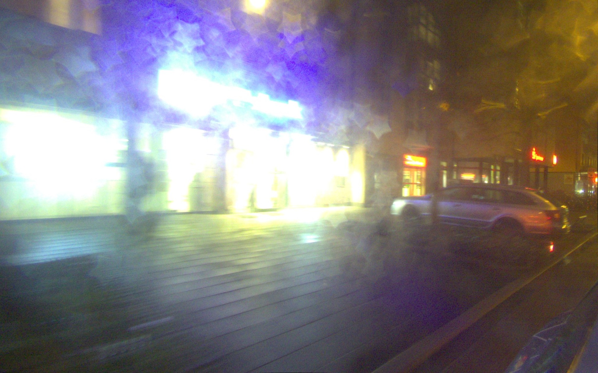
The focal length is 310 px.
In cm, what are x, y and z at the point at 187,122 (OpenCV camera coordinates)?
(-306, -167, 883)

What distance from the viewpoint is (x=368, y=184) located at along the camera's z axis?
15.3 meters

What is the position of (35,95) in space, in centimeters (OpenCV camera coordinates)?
(-619, -202, 737)

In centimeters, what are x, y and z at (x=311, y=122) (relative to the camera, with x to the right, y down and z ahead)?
(74, -259, 1382)

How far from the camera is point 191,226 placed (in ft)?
25.8

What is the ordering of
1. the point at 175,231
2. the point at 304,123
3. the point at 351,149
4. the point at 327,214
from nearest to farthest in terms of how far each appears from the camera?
1. the point at 175,231
2. the point at 327,214
3. the point at 304,123
4. the point at 351,149

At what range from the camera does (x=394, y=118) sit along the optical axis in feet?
54.5

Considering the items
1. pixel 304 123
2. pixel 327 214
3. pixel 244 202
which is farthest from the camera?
pixel 304 123

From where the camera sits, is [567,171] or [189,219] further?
[567,171]

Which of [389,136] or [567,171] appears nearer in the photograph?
[389,136]

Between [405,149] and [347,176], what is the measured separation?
5.56m

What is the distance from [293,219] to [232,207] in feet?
7.17

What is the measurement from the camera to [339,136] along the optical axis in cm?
1500

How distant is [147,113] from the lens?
9.12 m

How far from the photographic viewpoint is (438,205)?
7711 millimetres

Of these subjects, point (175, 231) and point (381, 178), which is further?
point (381, 178)

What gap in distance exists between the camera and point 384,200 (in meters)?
17.9

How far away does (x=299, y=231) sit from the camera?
7.97 metres

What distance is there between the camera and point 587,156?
40.2 meters

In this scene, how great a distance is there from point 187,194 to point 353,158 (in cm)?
824

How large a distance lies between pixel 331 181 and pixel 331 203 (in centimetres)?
104

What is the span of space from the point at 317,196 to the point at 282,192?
2118mm

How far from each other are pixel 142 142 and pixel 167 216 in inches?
94.7
